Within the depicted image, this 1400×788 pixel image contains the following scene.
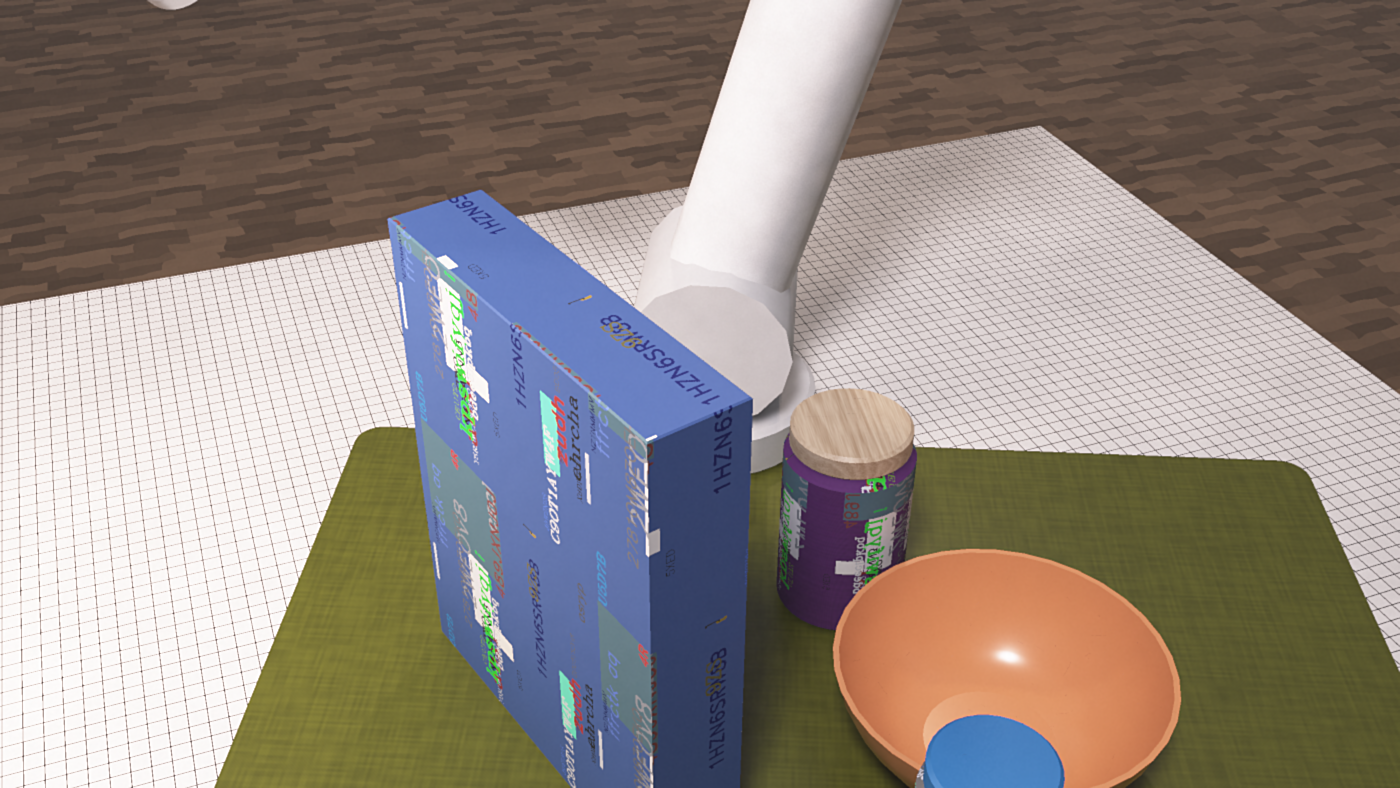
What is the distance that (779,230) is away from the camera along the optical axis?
88.2 centimetres

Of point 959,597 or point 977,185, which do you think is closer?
point 959,597

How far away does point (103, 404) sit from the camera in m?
1.023

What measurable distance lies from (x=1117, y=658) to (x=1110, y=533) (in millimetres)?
153

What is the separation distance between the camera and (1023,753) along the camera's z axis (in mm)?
617

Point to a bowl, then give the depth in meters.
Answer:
[1006,662], 0.811 meters

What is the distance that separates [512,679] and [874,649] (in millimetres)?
194

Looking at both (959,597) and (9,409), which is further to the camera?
(9,409)

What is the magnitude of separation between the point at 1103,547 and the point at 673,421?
445mm

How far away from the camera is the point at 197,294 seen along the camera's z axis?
45.00 inches

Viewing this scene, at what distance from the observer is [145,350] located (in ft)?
3.539

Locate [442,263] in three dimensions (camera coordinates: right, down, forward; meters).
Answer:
(-0.115, -0.058, 0.652)

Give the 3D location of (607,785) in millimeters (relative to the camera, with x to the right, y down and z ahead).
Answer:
(-45, 189, 706)

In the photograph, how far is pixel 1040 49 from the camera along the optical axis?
380.4 cm

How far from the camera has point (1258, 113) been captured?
3.491 m

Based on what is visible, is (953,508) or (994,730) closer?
(994,730)

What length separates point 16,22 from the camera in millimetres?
3907

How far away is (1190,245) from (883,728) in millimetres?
625
